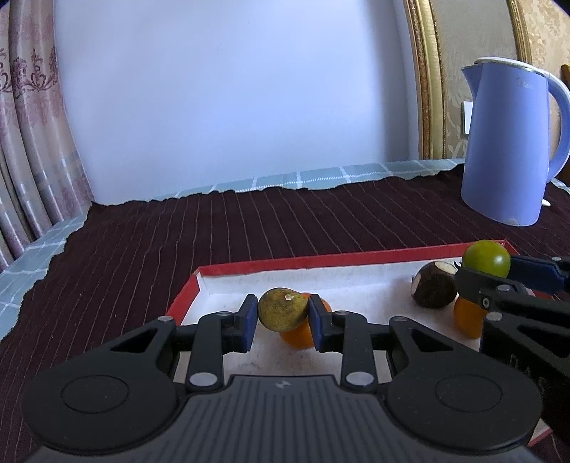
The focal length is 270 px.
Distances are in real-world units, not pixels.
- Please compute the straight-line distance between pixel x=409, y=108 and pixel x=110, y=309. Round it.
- Approx. 79cm.
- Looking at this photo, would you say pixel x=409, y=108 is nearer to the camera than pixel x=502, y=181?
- No.
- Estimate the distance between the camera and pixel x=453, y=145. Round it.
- Approx. 58cm.
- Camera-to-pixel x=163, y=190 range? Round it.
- Approx. 87cm.
